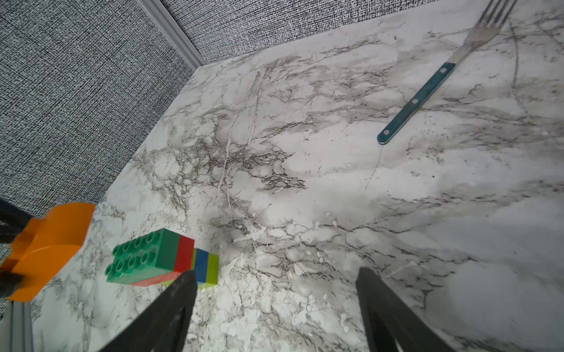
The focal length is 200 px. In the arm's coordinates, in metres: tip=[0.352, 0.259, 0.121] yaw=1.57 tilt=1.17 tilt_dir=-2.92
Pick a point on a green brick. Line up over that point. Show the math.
Green brick: at (145, 257)
Going straight down, the gripper lands at: (333, 306)
Offset right in the image ≈ -0.130 m
Offset up in the image ≈ 0.029 m
Image right, in the arm's axes = (cos(yaw), sin(yaw)) = (cos(1.57), sin(1.57)) = (0.001, 1.000)
Image up, in the arm's axes = (-sin(yaw), cos(yaw)) = (-1.000, 0.001)
Move = offset right · image right + offset up · image up = -0.130 · (0.001, 1.000) + 0.029 · (-1.000, 0.001) = (-0.029, -0.130) m
Goal = tip + move = (0.352, 0.259) + (-0.029, -0.130) = (0.323, 0.129) m
Length of the move = √((-0.029)² + (-0.130)²) = 0.133 m
Lined up before the move (within 0.02 m)? 0.133 ≥ 0.02, so no
